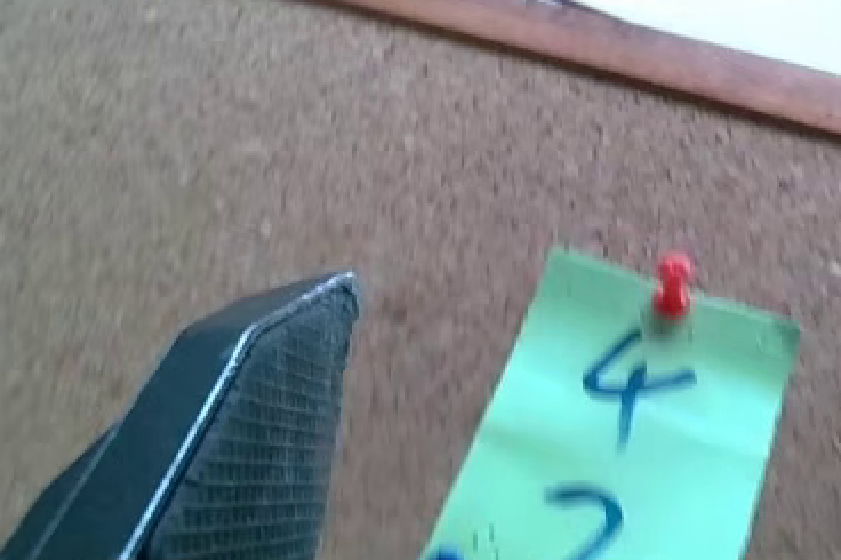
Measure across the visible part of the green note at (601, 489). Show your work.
Real span ≈ 5.1 cm
Opposite edges: (472, 446), (747, 538)
Span in pixels = √((747 - 472)² + (538 - 446)²) = 290 px
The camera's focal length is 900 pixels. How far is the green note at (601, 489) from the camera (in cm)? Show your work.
Depth = focal length × real span / span in pixels = 900 × 5.1 / 290 = 15.8 cm
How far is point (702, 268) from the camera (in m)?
0.18
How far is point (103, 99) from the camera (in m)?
0.21
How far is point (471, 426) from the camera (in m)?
0.17
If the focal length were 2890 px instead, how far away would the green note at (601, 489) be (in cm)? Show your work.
Depth = focal length × real span / span in pixels = 2890 × 5.1 / 290 = 50.8 cm
